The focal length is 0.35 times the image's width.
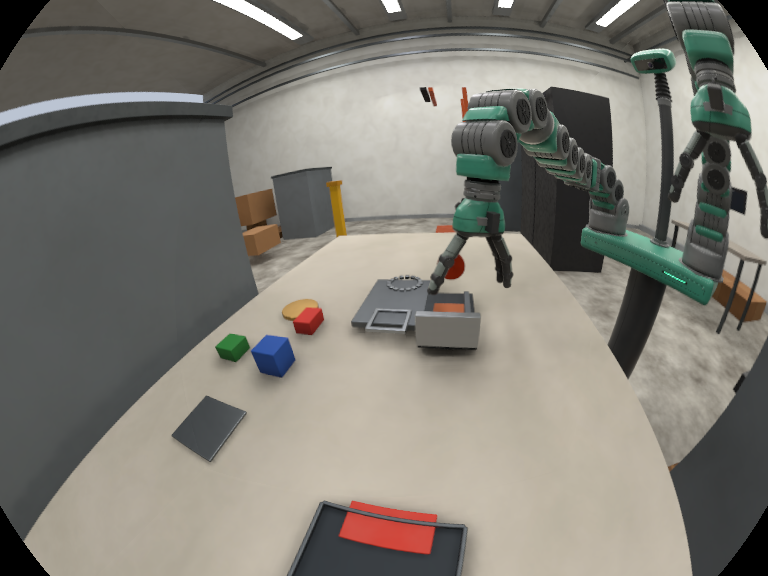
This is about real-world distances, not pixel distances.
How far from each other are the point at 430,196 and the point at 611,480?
18.368 feet

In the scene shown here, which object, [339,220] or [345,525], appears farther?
[339,220]

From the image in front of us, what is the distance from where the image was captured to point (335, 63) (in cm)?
433.3

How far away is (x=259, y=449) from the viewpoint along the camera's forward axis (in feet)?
0.90

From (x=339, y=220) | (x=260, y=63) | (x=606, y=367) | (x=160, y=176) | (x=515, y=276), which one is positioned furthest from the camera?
(x=260, y=63)

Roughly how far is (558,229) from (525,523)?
9.269ft

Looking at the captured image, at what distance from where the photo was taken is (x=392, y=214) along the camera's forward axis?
18.576 feet

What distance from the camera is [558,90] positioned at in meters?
1.67

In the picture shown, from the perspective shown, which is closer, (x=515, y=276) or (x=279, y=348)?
(x=279, y=348)

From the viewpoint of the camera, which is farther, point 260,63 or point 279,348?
point 260,63

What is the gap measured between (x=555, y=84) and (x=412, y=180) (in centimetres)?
388.1

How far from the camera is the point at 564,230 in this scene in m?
2.27

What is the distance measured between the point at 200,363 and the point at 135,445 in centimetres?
22.5

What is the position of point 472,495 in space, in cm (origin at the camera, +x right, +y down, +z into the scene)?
(9.1, 21.3, 20.5)

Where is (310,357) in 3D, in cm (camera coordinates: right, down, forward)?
(-13.0, 12.3, 44.7)

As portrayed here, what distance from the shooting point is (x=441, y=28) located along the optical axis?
131.71 inches

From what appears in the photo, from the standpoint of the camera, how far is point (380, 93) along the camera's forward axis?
177.60 inches

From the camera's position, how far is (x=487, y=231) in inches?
14.88

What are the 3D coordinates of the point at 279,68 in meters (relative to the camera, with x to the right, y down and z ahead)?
(-2.538, -5.331, 4.552)

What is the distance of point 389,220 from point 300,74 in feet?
13.77

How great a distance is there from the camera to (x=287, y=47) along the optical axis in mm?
4112

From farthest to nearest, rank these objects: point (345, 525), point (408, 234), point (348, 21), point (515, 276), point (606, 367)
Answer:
point (348, 21) > point (408, 234) > point (515, 276) > point (606, 367) > point (345, 525)

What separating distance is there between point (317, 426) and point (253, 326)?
34.0cm
